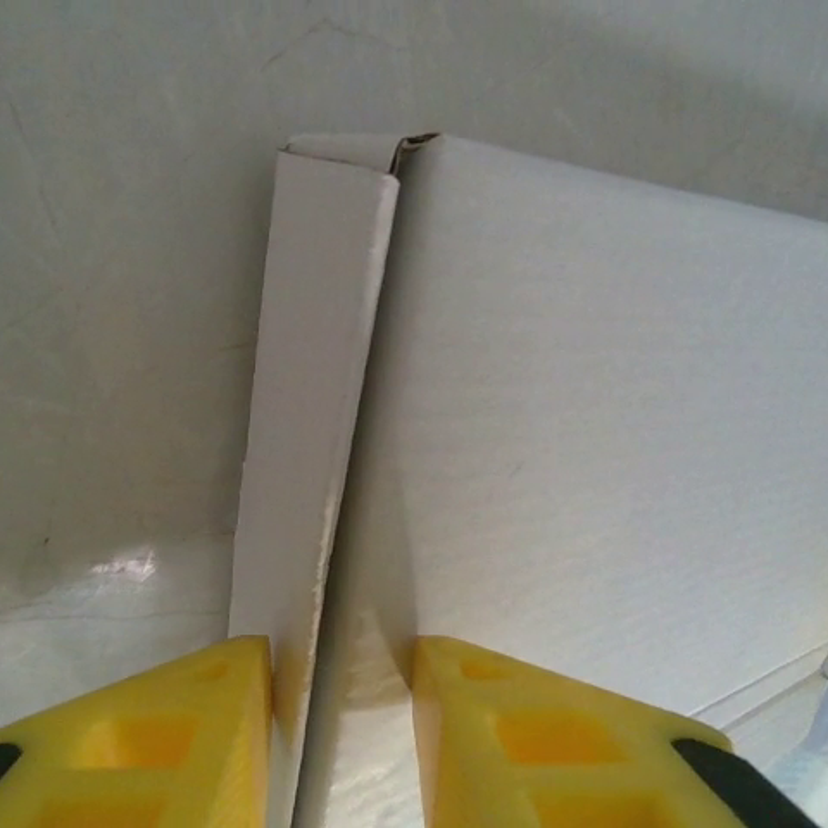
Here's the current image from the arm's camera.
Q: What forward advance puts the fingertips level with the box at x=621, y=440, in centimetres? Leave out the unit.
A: 2.5
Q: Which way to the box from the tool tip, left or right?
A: right
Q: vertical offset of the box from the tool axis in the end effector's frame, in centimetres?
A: up by 2.3
